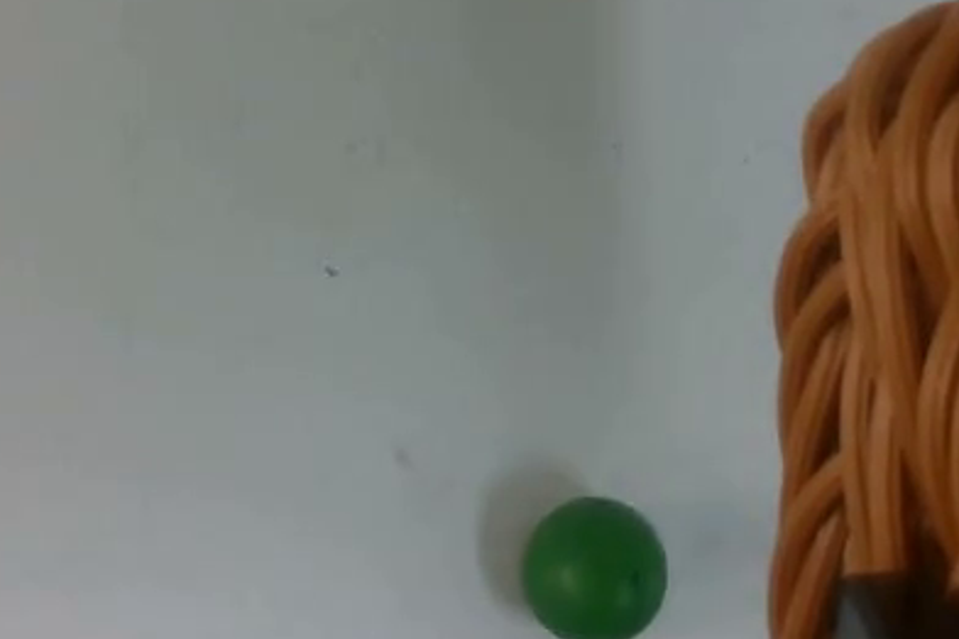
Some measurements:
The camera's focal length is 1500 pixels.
Operator: Check whether the small green ball near x=595, y=566 measures more than 1 inch from side to side. Return a boolean.
Robot: true
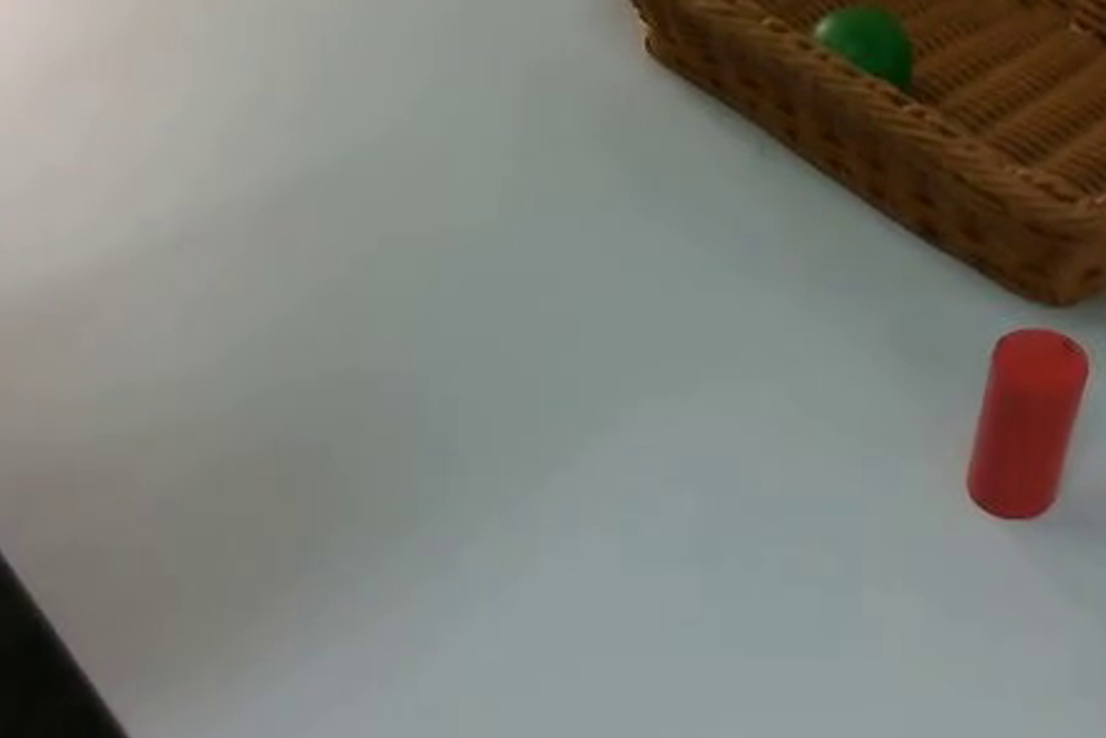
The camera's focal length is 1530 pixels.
Operator: Check whether the cylinder near x=1036, y=366 measures more than 0.45 inches from side to side. Return a boolean.
Robot: true
